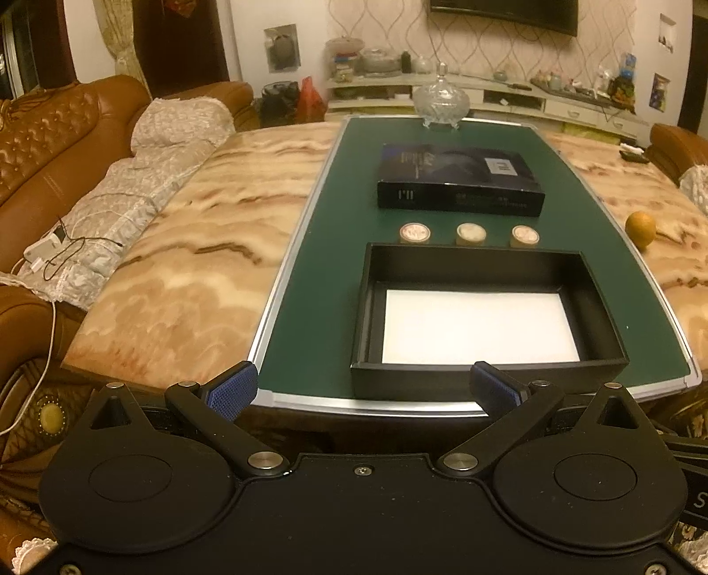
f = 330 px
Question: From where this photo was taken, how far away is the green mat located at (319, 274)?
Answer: 43.9 cm

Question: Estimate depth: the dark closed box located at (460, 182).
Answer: 49.7 cm

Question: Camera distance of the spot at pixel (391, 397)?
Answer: 30.2 cm

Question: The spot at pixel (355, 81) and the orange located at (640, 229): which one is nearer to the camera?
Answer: the orange located at (640, 229)

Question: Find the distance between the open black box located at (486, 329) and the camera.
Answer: 35.7 cm

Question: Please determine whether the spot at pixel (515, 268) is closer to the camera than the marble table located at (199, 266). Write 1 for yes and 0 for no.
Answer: 1

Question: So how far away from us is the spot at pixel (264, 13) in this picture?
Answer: 169.9 cm

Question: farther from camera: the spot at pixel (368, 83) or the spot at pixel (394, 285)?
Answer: the spot at pixel (368, 83)

